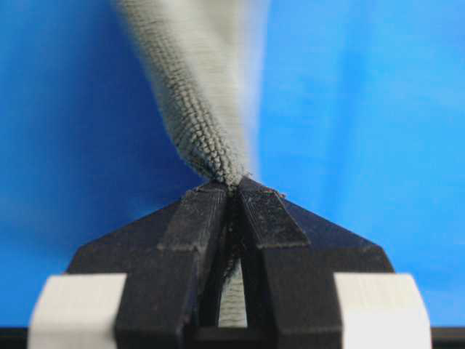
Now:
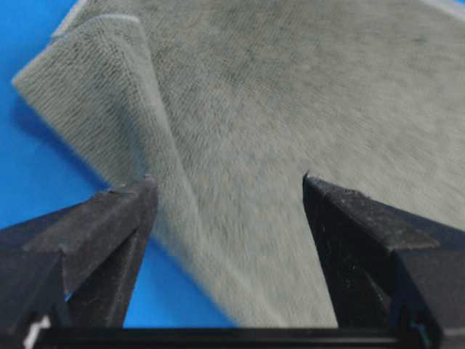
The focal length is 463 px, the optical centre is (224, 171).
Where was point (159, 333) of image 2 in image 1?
on the gripper
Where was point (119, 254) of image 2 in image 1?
on the gripper
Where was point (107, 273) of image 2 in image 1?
on the gripper
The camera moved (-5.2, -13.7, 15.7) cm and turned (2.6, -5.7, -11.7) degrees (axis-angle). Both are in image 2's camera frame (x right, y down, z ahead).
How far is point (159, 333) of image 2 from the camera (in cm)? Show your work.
Match in image 1: it moves with the camera, so can't triangulate
Depth by eye ≈ 7.6 cm
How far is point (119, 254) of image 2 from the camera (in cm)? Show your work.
Match in image 1: it moves with the camera, so can't triangulate
Depth by eye ≈ 13.0 cm
